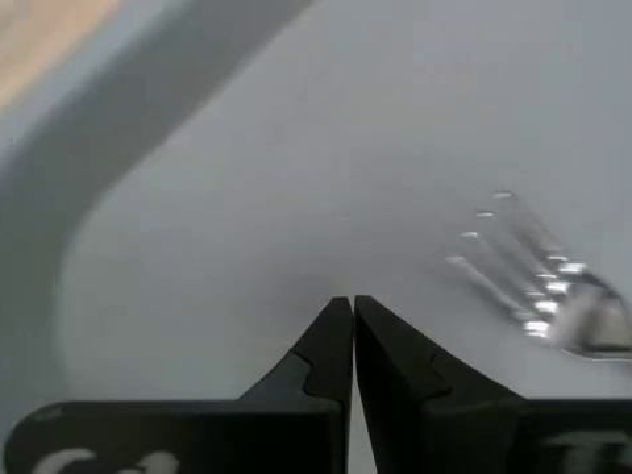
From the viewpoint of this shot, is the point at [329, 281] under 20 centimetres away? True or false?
True.
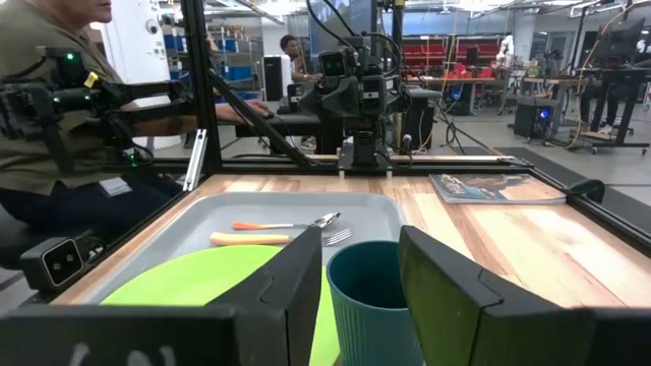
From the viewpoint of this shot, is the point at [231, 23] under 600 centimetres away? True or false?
True.
